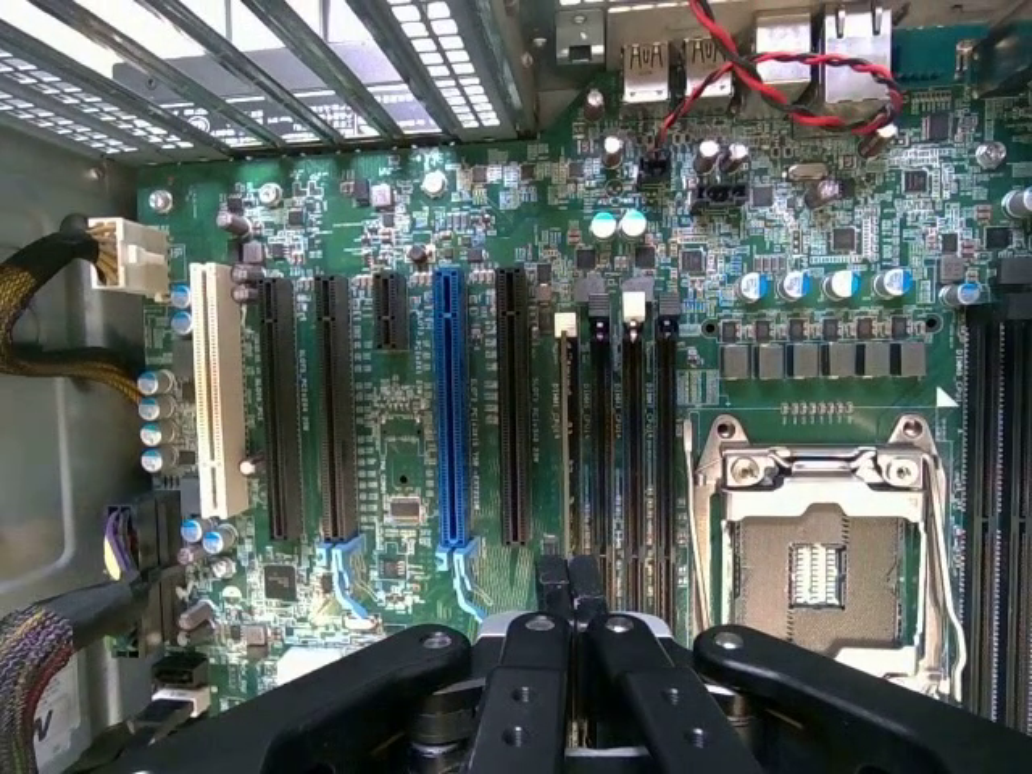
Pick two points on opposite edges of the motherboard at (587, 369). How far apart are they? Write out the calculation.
True size: about 27.0 cm
Endpoints: (156, 375), (970, 364)
Apparent size = sqrt((970 - 156)^2 + (375 - 364)^2) = 814 px
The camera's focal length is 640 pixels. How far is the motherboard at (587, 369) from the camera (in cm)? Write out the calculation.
Depth = focal length * true size / apparent size = 640 * 27.0 / 814 = 21.2 cm
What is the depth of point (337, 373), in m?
0.216
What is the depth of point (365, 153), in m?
0.215
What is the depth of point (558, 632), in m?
0.108
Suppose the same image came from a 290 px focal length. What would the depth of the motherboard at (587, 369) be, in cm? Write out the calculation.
Depth = focal length * true size / apparent size = 290 * 27.0 / 814 = 9.6 cm
